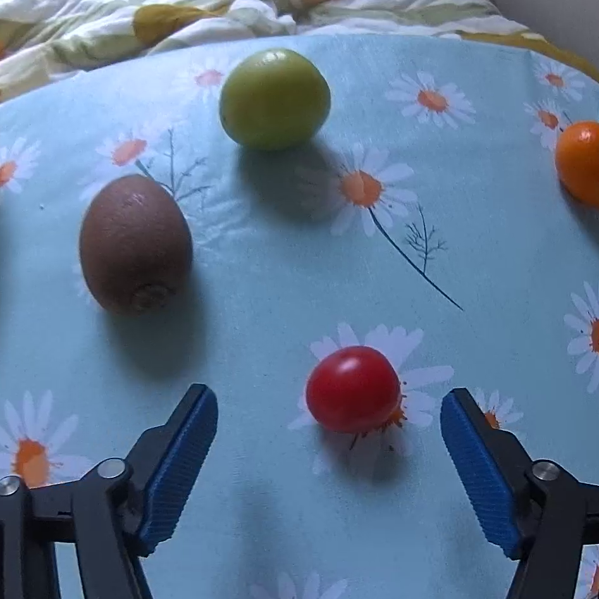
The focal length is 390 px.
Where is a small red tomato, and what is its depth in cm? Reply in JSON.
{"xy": [352, 390], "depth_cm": 12.8}
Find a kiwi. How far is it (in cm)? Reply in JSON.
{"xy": [135, 230], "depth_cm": 13.3}
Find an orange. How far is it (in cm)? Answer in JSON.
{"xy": [584, 173], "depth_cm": 18.8}
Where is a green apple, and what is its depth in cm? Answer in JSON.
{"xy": [275, 99], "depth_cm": 16.3}
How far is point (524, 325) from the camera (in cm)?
17.2
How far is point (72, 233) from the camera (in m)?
0.17
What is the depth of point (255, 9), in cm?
47.5
